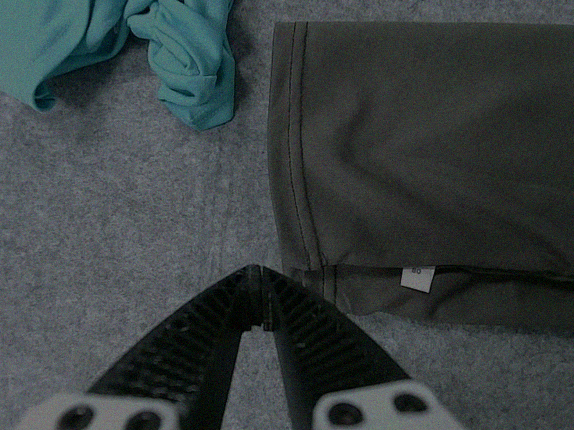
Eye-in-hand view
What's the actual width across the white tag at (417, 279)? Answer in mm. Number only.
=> 15
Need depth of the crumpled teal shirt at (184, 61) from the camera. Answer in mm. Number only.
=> 199
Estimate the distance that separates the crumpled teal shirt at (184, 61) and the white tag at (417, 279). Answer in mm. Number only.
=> 160
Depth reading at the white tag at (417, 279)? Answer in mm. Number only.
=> 212
